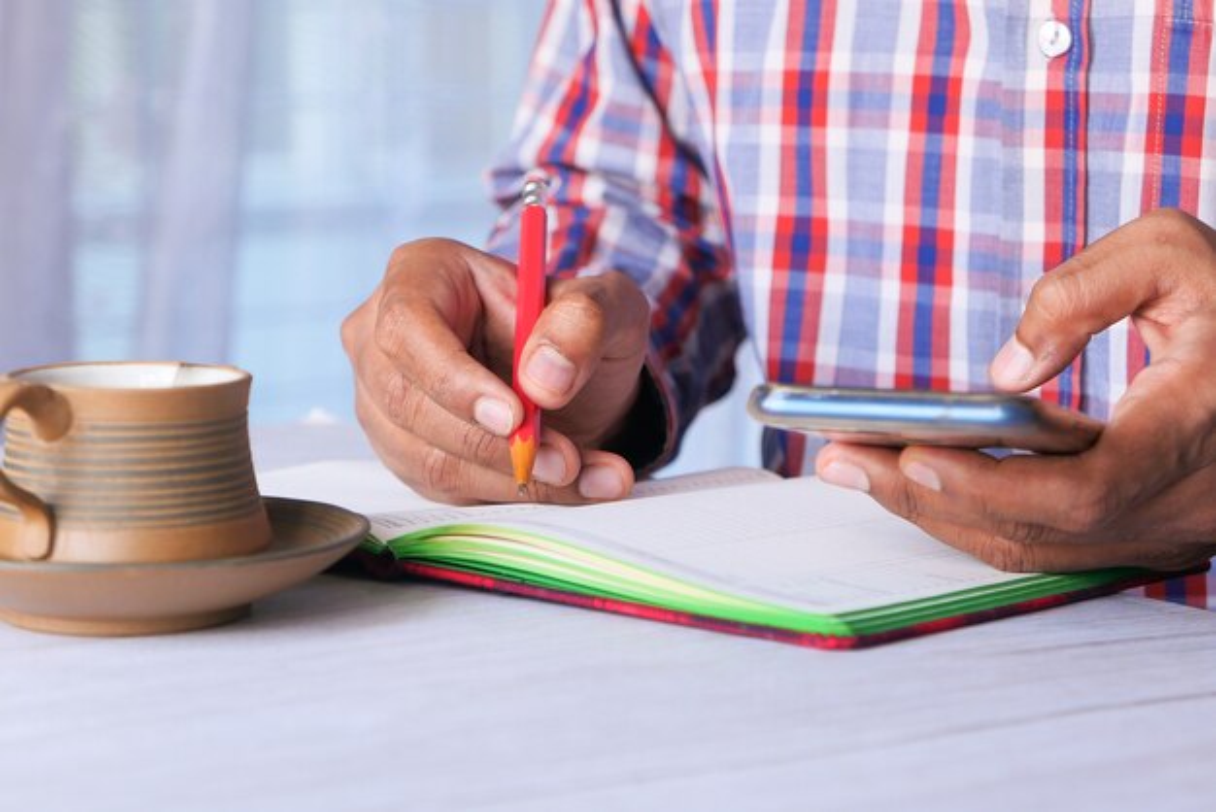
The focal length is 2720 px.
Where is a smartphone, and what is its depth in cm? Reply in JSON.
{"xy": [923, 418], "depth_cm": 84.8}
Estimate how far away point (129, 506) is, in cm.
86.8
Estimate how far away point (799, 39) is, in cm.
134.2
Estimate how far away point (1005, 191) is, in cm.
126.8
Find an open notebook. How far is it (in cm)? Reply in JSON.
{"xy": [723, 562], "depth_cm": 92.1}
